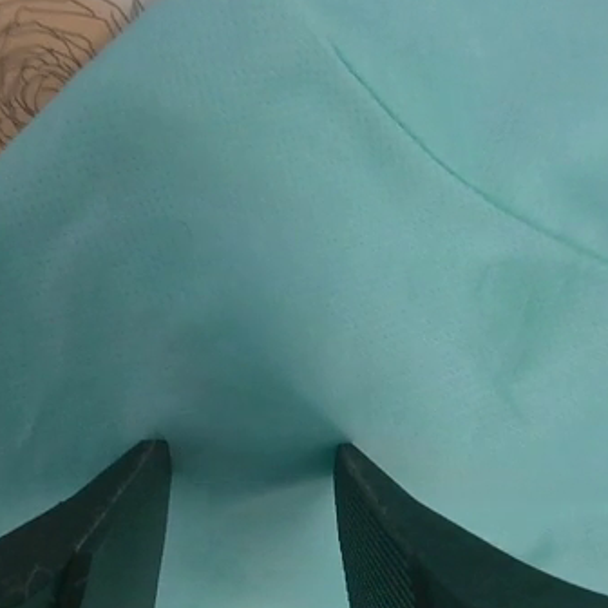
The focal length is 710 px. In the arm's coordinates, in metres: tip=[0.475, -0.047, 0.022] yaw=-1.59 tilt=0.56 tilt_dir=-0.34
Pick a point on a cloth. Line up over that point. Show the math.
Cloth: pixel (476, 209)
Where the gripper would land: (239, 444)
Gap right in the image ~ 0.050 m
Gap up in the image ~ 0.050 m
Image right, in the arm's axes = (cos(yaw), sin(yaw)) = (cos(-1.59), sin(-1.59)) = (-0.019, -1.000)
Image up, in the arm's axes = (-sin(yaw), cos(yaw)) = (1.000, -0.019)
Move = gap right * image right + gap up * image up = 0.050 * (-0.019, -1.000) + 0.050 * (1.000, -0.019) = (0.049, -0.051) m
New position = tip + move = (0.475, -0.047) + (0.049, -0.051) = (0.524, -0.098) m
Length of the move = sqrt(0.049**2 + (-0.051)**2) = 0.071 m
Already lined up (within 0.02 m)? 0.071 >= 0.02, so no
